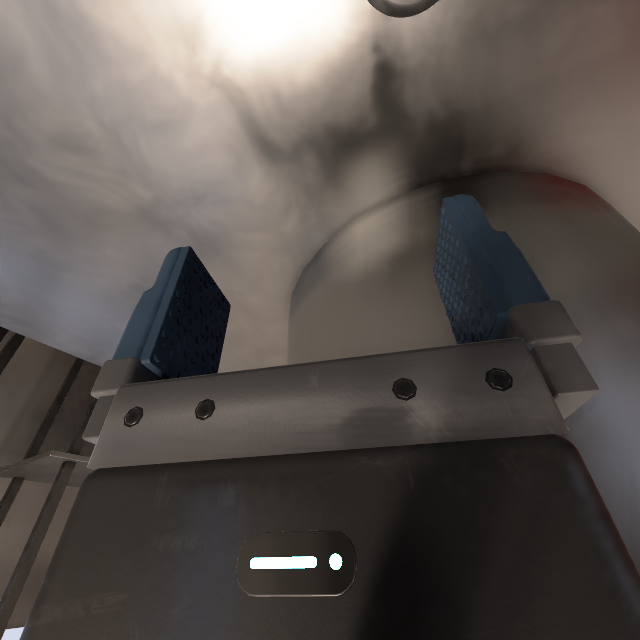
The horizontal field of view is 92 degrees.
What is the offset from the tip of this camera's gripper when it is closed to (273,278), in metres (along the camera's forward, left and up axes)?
(0.187, 0.047, 0.017)

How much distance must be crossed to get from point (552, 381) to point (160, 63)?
241mm

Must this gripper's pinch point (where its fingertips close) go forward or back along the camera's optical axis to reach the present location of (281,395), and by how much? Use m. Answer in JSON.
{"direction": "back", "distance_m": 0.062}

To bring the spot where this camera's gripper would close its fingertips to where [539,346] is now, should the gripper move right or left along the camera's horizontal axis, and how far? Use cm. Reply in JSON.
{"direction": "right", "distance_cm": 4.9}

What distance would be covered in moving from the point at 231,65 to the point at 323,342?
17.8 cm

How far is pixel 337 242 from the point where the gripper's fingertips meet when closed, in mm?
145

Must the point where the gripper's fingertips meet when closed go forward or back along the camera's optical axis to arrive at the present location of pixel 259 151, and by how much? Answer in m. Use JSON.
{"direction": "forward", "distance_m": 0.089}

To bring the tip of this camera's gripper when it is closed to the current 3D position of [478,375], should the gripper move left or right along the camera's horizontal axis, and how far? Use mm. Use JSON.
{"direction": "right", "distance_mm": 31}

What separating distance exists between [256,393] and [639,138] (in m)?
0.316

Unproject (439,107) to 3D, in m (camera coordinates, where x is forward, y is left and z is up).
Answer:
(0.199, -0.077, 0.137)

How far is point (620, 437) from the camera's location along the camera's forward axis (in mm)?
117

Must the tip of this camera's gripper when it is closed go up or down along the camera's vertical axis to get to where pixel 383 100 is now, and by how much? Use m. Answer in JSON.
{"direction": "up", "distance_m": 0.114}

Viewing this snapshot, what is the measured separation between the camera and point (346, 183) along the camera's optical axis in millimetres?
238

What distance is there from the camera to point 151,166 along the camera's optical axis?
22.4 centimetres

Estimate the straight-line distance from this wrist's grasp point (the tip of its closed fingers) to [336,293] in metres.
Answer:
0.108

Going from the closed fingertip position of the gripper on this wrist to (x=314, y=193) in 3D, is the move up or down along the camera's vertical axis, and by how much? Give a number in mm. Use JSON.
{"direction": "up", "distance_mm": 75}

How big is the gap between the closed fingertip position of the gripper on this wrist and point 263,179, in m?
0.139

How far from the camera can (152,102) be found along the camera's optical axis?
0.193 m

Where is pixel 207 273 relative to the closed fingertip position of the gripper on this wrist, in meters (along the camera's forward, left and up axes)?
(0.001, 0.047, -0.005)

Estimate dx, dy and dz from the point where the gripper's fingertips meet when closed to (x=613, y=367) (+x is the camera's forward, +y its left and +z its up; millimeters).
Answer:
(4, -126, -45)
